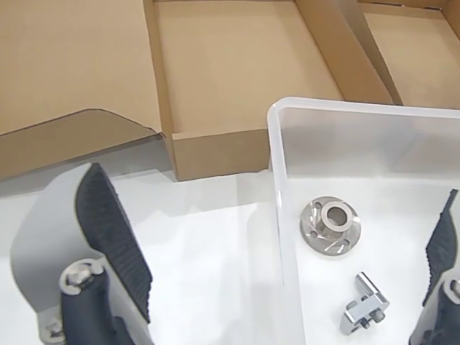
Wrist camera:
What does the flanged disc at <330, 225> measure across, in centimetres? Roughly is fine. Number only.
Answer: 6
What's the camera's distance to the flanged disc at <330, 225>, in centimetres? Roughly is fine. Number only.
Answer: 31
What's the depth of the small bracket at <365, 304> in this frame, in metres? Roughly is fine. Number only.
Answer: 0.28
